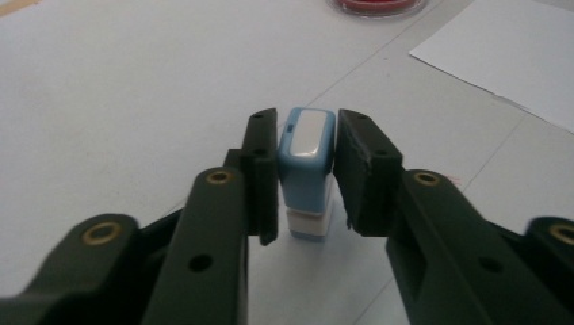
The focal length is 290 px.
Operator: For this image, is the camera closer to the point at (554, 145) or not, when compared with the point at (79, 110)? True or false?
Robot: true
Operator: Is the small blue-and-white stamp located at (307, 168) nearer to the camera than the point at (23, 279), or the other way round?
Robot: small blue-and-white stamp located at (307, 168)
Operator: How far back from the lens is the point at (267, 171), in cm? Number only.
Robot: 7.8
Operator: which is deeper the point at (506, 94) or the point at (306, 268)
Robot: point at (506, 94)
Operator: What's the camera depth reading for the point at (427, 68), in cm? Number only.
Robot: 18.1
